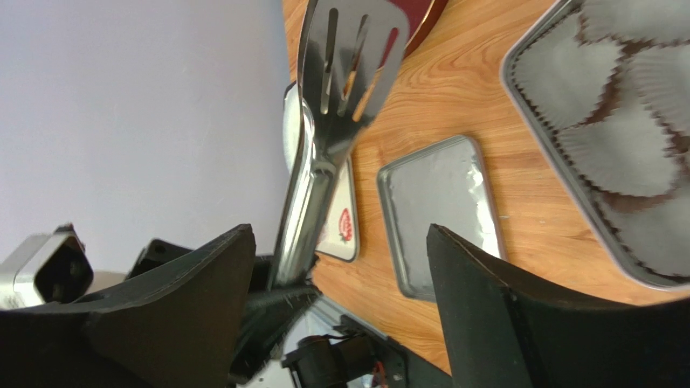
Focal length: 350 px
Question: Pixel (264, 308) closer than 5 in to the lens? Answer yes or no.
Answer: no

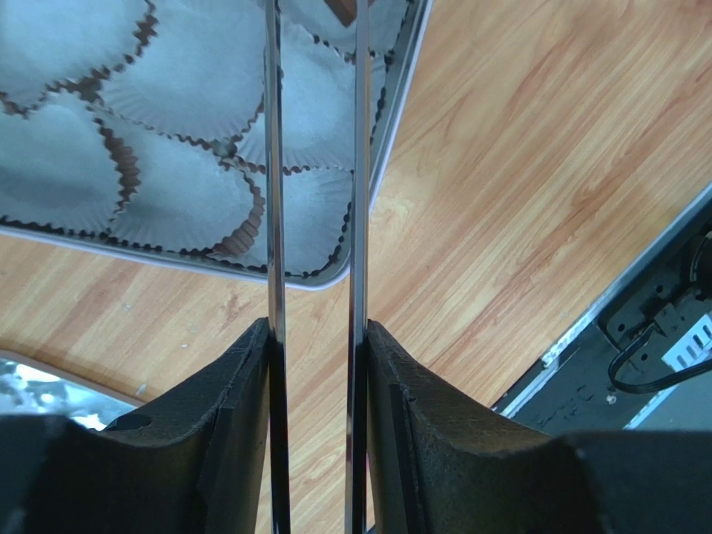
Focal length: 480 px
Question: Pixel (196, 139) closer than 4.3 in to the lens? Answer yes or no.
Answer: no

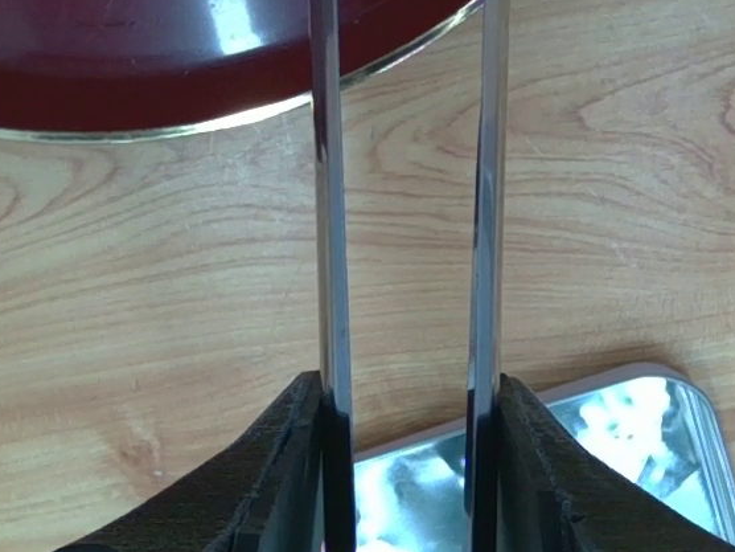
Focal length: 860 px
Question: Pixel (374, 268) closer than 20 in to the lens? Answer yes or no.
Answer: yes

